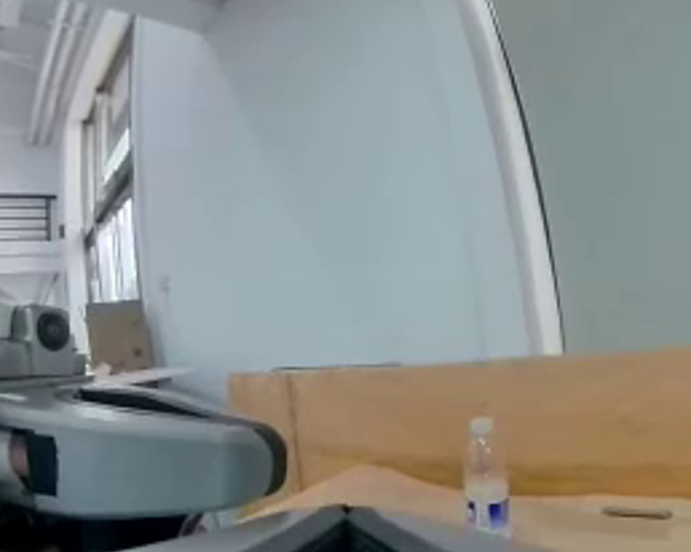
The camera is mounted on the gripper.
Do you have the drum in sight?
no
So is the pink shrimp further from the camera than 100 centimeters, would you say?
not in frame
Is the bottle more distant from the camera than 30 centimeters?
yes
